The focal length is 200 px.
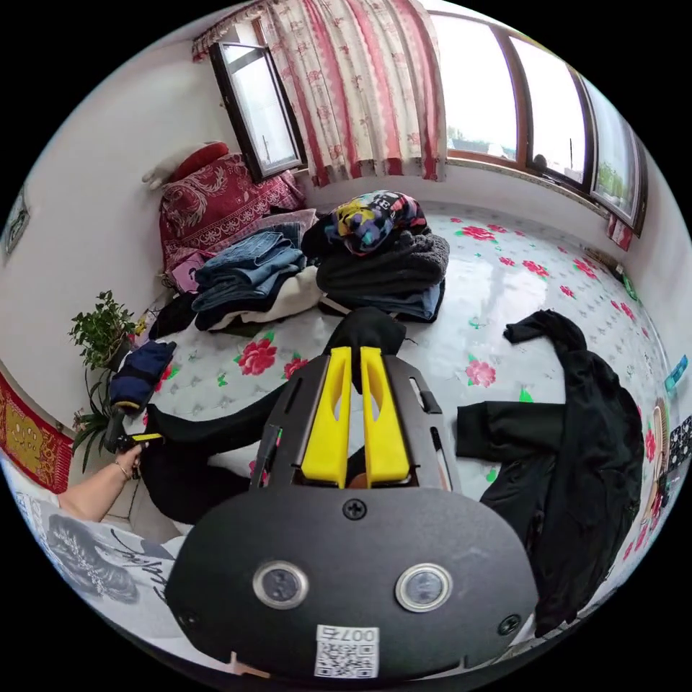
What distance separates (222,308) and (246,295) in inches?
5.40

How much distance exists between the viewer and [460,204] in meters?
1.11

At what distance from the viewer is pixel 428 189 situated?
1.12 metres

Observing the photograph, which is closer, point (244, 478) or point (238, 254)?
point (244, 478)

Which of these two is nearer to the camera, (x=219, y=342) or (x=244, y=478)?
(x=244, y=478)

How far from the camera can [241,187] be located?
101.5 cm

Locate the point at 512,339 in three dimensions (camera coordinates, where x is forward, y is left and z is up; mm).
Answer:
(483, -502, 35)

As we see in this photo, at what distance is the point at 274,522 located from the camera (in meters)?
0.04

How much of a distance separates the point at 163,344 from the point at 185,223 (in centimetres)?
81.5

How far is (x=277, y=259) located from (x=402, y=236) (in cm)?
41.6

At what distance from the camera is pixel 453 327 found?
0.56 metres

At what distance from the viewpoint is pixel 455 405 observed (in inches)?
16.65

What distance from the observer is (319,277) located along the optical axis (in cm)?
59.2

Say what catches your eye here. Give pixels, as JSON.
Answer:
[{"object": "pants", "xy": [368, 331]}]

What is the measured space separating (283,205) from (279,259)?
3.702 ft

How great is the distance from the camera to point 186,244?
0.98m

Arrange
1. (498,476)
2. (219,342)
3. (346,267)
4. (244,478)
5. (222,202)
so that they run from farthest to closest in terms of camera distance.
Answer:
(222,202), (219,342), (346,267), (244,478), (498,476)

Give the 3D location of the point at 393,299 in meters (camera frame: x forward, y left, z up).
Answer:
(0.543, -0.138, 0.143)
